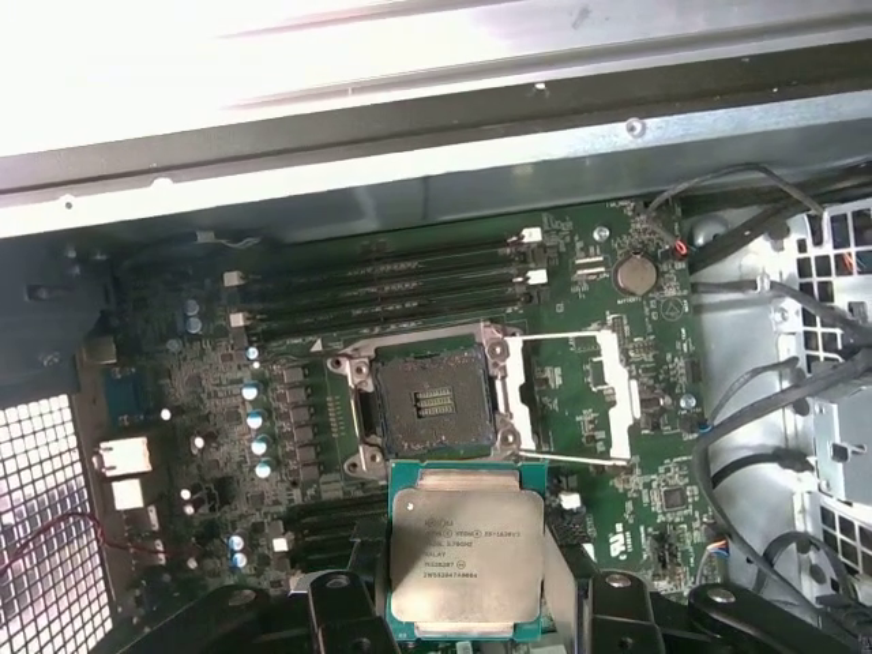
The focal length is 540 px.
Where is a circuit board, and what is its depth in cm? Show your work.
Location: (235, 339)
Opposite edges: (117, 425), (699, 397)
Apparent span = √((699 - 117)² + (425 - 397)²) = 583 px
True span ≈ 30.6 cm
Depth = focal length · true span / apparent span = 540 · 30.6 / 583 = 28.3 cm
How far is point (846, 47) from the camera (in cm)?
13.2
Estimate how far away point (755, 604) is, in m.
0.099
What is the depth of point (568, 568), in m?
0.120
